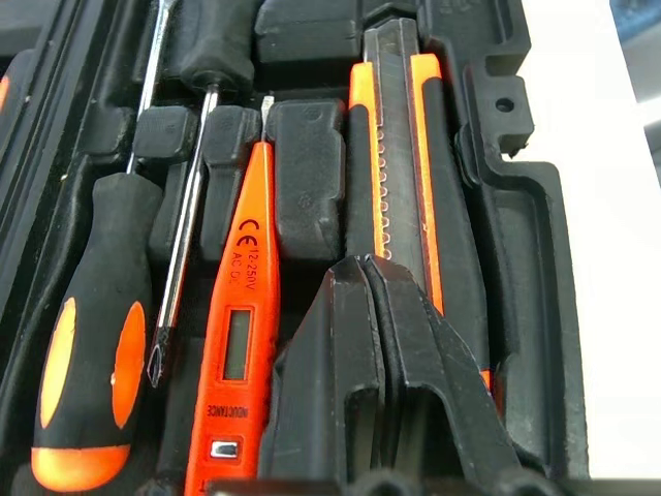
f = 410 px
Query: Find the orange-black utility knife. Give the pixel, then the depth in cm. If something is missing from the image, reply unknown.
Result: column 398, row 154, 12 centimeters
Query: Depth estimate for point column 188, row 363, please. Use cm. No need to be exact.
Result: 11
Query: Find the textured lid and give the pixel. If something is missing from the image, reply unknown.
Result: unknown
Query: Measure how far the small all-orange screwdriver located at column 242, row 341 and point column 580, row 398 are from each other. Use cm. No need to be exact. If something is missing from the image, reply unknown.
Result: 8
